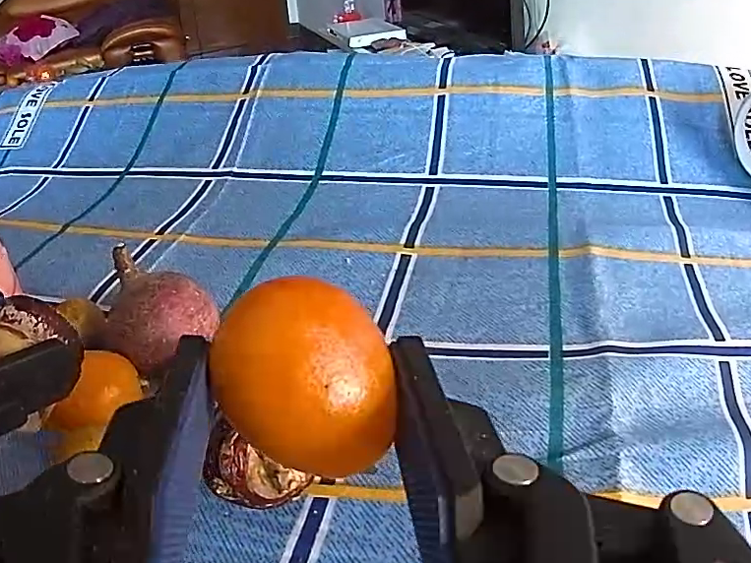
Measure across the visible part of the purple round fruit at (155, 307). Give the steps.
Actual span ≈ 4.1 cm
Edge pixels: (130, 360), (173, 272)
Apparent span = √((173 − 130)² + (360 − 272)²) = 98 px
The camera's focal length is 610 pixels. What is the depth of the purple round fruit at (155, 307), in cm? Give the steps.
Distance from the camera = focal length × actual span / apparent span = 610 × 4.1 / 98 = 25.5 cm
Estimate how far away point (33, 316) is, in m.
0.170
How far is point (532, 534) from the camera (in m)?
0.063
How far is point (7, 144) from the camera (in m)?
0.537
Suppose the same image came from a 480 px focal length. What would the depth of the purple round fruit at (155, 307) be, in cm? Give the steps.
Distance from the camera = focal length × actual span / apparent span = 480 × 4.1 / 98 = 20.1 cm
